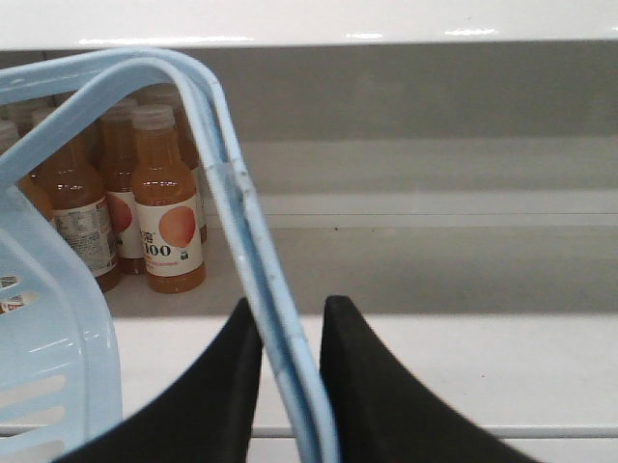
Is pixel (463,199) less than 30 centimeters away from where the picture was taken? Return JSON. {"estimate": false}
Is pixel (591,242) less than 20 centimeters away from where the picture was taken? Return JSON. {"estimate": false}
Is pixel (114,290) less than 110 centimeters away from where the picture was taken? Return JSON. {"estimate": true}
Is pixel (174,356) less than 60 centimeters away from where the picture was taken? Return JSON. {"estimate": true}
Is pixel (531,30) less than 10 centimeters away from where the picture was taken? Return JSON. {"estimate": false}
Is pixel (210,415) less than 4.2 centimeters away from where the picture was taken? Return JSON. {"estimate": false}
